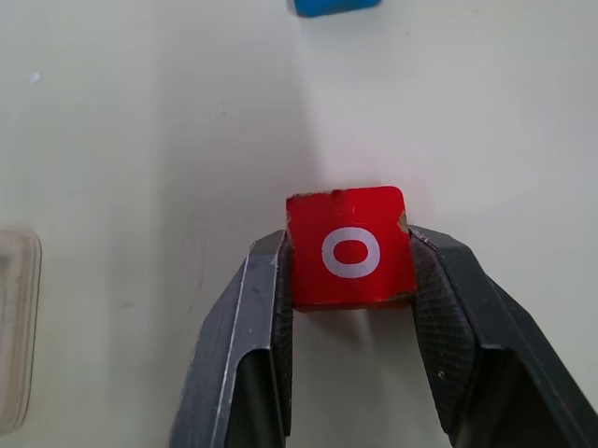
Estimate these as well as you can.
Point (315, 35) is more remote from the camera than point (327, 239) by four centimetres.
The actual distance between point (102, 231) and point (143, 332) is close to four centimetres.
Along the camera's viewing axis, point (133, 357) is eleven centimetres out.
The distance from the camera to point (166, 312) is eleven centimetres.
Along the camera's viewing axis, point (143, 332) is eleven centimetres out.
Point (102, 231) sits twelve centimetres from the camera.
